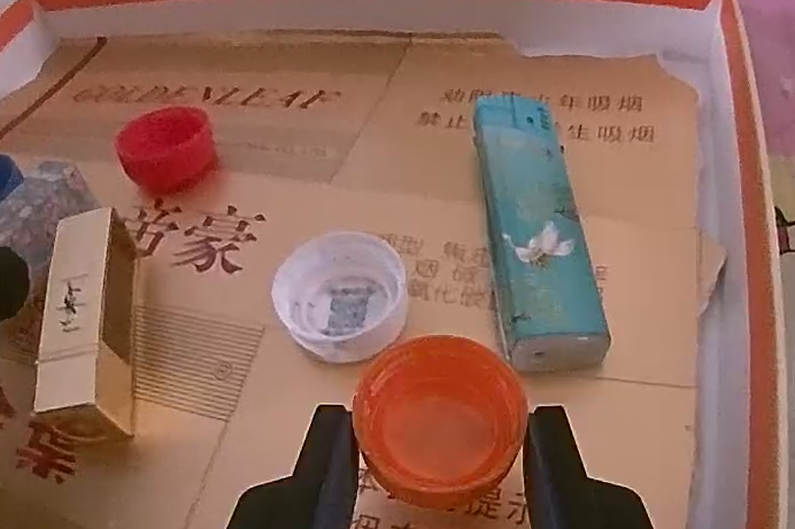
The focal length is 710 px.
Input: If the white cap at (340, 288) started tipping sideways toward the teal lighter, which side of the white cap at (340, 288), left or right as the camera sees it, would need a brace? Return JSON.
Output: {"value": "right"}
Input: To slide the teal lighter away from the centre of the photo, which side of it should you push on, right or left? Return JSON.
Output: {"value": "left"}
